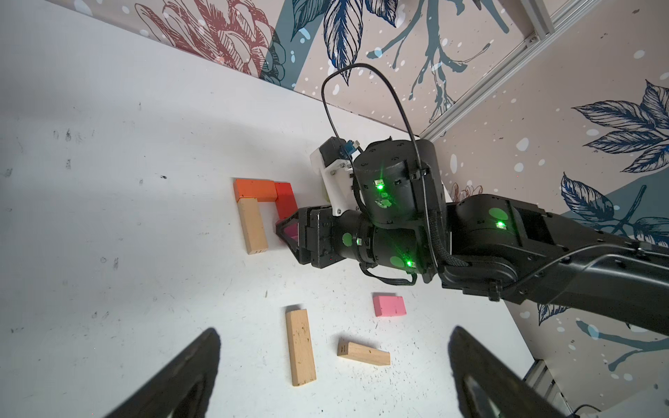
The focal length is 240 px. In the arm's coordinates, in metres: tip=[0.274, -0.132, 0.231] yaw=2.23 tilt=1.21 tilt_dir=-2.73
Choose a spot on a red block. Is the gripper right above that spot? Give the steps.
Red block: at (286, 206)
Where the gripper would land: (214, 376)
Offset right in the picture ≈ 0.043 m
Offset up in the picture ≈ 0.207 m
Picture right, in the arm's axes = (cos(yaw), sin(yaw)) = (cos(2.23), sin(2.23)) = (-0.612, 0.790)
Picture up, in the arm's axes = (-sin(yaw), cos(yaw)) = (-0.790, -0.612)
Move = offset right × picture right + offset up × picture up = 0.043 × (-0.612, 0.790) + 0.207 × (-0.790, -0.612) = (-0.190, -0.093) m
Goal = tip + move = (0.274, -0.132) + (-0.190, -0.093) = (0.084, -0.225) m
Length of the move = √((-0.190)² + (-0.093)²) = 0.212 m
Lined up (within 0.02 m)? 0.212 ≥ 0.02, so no
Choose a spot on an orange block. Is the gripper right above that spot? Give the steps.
Orange block: at (259, 189)
Where the gripper would land: (214, 376)
Offset right in the picture ≈ -0.004 m
Offset up in the picture ≈ 0.218 m
Picture right, in the arm's axes = (cos(yaw), sin(yaw)) = (cos(2.23), sin(2.23)) = (-0.612, 0.790)
Picture up, in the arm's axes = (-sin(yaw), cos(yaw)) = (-0.790, -0.612)
Move = offset right × picture right + offset up × picture up = -0.004 × (-0.612, 0.790) + 0.218 × (-0.790, -0.612) = (-0.170, -0.137) m
Goal = tip + move = (0.274, -0.132) + (-0.170, -0.137) = (0.104, -0.269) m
Length of the move = √((-0.170)² + (-0.137)²) = 0.218 m
Lined up (within 0.02 m)? 0.218 ≥ 0.02, so no
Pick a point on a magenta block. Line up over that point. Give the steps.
Magenta block: at (389, 305)
Where the gripper would land: (214, 376)
Offset right in the picture ≈ 0.246 m
Offset up in the picture ≈ 0.099 m
Picture right, in the arm's axes = (cos(yaw), sin(yaw)) = (cos(2.23), sin(2.23)) = (-0.612, 0.790)
Picture up, in the arm's axes = (-sin(yaw), cos(yaw)) = (-0.790, -0.612)
Move = offset right × picture right + offset up × picture up = 0.246 × (-0.612, 0.790) + 0.099 × (-0.790, -0.612) = (-0.229, 0.134) m
Goal = tip + move = (0.274, -0.132) + (-0.229, 0.134) = (0.045, 0.002) m
Length of the move = √((-0.229)² + 0.134²) = 0.265 m
Lined up to begin with (within 0.02 m)? 0.265 ≥ 0.02, so no
